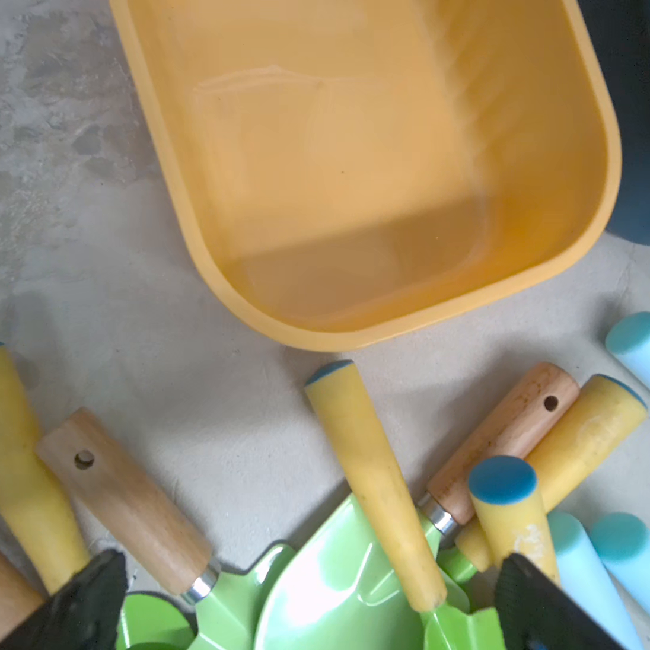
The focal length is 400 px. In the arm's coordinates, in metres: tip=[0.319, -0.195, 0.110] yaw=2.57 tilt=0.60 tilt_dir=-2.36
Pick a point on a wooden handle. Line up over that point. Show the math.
Wooden handle: pixel (84, 455)
Going straight down, the gripper lands at: (296, 488)
Error right in the picture ≈ -0.083 m
Error up in the picture ≈ 0.019 m
Picture right, in the arm's axes = (cos(yaw), sin(yaw)) = (cos(2.57), sin(2.57)) = (-0.841, 0.541)
Picture up, in the arm's axes = (-sin(yaw), cos(yaw)) = (-0.541, -0.841)
Move = error right * picture right + error up * picture up = -0.083 * (-0.841, 0.541) + 0.019 * (-0.541, -0.841) = (0.060, -0.061) m
Goal = tip + move = (0.319, -0.195) + (0.060, -0.061) = (0.379, -0.256) m
Distance to move = sqrt(0.060^2 + (-0.061)^2) = 0.086 m
Lined up already (within 0.02 m)? 0.086 >= 0.02, so no
